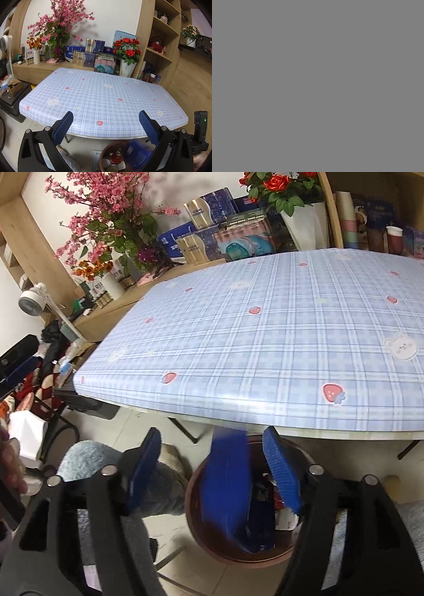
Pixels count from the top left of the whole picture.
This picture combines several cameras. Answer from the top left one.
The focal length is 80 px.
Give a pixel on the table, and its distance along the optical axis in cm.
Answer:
[100, 98], 44.7 cm

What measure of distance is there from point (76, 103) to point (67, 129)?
30.3 centimetres

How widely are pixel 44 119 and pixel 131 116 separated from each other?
402mm

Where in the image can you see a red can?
[117,157]

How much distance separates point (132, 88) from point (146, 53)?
70.4 centimetres

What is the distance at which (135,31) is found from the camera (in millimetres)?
849

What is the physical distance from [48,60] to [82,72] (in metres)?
0.635

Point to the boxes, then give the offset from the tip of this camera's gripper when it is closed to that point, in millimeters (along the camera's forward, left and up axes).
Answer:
[85,58], offset (733, 231, 370)

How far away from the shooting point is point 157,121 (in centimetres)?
35.5

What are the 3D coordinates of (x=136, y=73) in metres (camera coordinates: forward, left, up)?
(0.797, -0.321, 0.149)

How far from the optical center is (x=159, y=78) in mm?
901

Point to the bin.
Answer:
(106, 152)

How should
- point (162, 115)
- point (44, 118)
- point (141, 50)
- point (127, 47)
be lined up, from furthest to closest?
1. point (141, 50)
2. point (127, 47)
3. point (162, 115)
4. point (44, 118)

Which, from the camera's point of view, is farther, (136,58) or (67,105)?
(136,58)

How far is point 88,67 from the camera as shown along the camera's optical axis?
89.9 centimetres

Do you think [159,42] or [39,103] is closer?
[39,103]

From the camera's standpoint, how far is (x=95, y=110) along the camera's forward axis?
1.184 feet

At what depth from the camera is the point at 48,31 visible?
60.8cm

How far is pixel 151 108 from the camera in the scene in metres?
0.446

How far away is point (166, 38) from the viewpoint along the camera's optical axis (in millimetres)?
727

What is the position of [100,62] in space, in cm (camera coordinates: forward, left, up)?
(74.2, 4.3, 23.8)
